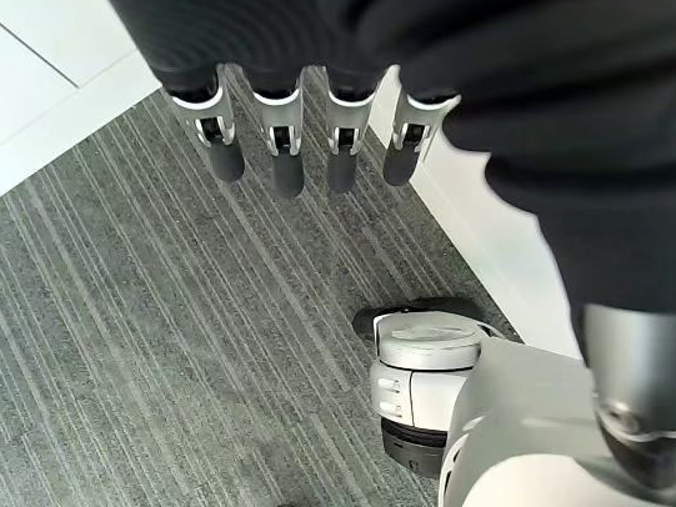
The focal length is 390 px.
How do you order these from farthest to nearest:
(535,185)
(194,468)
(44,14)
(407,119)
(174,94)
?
1. (194,468)
2. (44,14)
3. (407,119)
4. (174,94)
5. (535,185)

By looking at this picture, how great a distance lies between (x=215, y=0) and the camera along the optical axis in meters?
0.065

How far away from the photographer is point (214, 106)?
13.0 centimetres

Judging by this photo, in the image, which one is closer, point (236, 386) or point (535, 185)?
point (535, 185)

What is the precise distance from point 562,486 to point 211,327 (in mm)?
603

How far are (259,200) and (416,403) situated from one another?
19.14 inches

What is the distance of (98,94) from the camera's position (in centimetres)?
64.8

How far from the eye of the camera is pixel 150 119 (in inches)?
27.16

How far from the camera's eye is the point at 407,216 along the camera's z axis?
62.5 centimetres

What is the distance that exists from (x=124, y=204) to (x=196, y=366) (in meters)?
0.302

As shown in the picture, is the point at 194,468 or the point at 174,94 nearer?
the point at 174,94

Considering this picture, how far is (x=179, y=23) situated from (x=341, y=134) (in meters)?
0.097

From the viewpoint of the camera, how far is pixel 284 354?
62.3cm

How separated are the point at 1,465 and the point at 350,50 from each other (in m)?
0.884

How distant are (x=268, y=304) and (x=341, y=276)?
12.9cm

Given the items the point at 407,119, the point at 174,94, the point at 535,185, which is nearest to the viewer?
the point at 535,185

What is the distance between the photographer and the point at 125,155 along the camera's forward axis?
685 mm

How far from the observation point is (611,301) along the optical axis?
68mm

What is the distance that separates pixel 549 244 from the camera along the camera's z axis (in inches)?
2.78

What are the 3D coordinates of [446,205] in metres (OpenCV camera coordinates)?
(0.155, -0.068, 0.561)

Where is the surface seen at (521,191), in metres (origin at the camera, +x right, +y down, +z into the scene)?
(0.031, -0.010, 0.066)

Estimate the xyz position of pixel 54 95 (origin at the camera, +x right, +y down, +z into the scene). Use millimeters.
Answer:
(-429, -238, 607)
